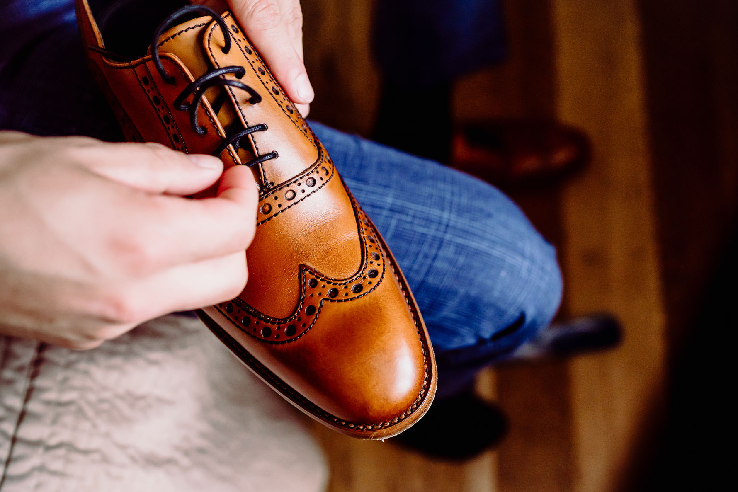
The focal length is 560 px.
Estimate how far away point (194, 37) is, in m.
0.250
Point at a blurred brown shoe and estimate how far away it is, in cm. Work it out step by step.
Pixel: (519, 152)
Opposite edges: (451, 150), (590, 152)
Span in pixels = √((590 − 451)² + (152 − 150)²) = 139 px
True span ≈ 13.0 cm
Distance = focal length × true span ÷ span in pixels = 560 × 13.0 ÷ 139 = 52.4 cm
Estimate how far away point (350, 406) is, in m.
0.253
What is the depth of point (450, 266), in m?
0.299
